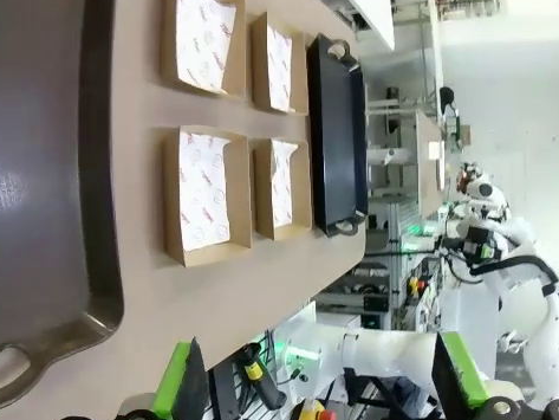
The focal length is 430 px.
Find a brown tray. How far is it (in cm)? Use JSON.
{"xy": [33, 278], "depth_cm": 27.5}
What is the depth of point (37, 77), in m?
0.274
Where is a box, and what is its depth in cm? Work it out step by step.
Pixel: (235, 150)
Edge pixels: (205, 126), (210, 262)
Size in pixels = sqrt((210 - 205)**2 + (262 - 126)**2) = 136 px
Actual size ~ 15.5 cm
Depth = focal length * actual size / size in pixels = 430 * 15.5 / 136 = 49.0 cm
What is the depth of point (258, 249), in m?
0.607
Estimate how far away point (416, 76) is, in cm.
423.6
